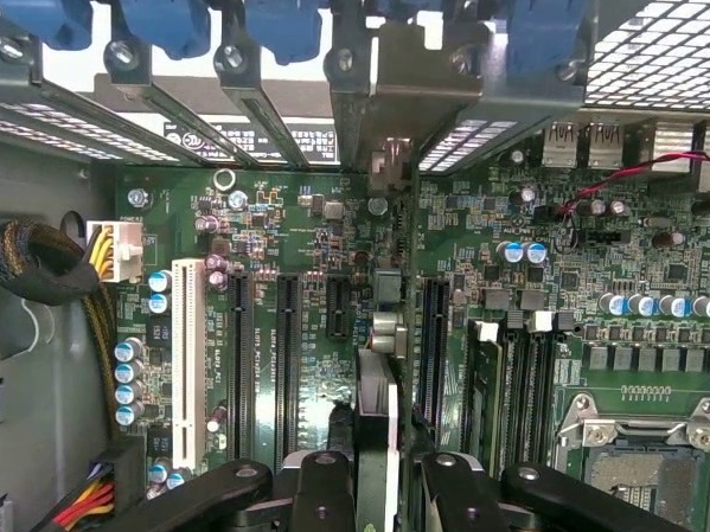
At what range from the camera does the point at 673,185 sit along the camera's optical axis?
179mm

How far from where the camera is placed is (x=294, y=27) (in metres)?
0.077

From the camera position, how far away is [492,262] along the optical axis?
0.197 metres

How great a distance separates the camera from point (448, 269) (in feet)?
0.648

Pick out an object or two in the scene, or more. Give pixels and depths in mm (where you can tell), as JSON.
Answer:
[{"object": "gpu", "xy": [376, 403]}, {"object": "processor socket", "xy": [639, 461], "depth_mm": 202}]

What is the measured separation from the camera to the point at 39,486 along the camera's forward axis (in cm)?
16.2

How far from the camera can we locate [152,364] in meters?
0.197

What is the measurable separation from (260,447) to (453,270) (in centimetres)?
11.3

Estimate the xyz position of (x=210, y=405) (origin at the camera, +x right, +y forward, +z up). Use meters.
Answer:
(-0.062, 0.198, -0.060)

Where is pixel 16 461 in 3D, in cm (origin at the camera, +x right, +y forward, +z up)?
(-11.2, 15.1, -6.5)

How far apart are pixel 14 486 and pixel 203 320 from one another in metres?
0.083

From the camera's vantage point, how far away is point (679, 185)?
0.177 metres

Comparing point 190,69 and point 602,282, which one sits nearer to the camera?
point 190,69

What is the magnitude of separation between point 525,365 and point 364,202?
0.320ft

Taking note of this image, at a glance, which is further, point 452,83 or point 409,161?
point 409,161

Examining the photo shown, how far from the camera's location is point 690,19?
0.094 metres

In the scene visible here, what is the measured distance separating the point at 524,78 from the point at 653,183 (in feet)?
0.443

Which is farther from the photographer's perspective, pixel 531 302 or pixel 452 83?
pixel 531 302
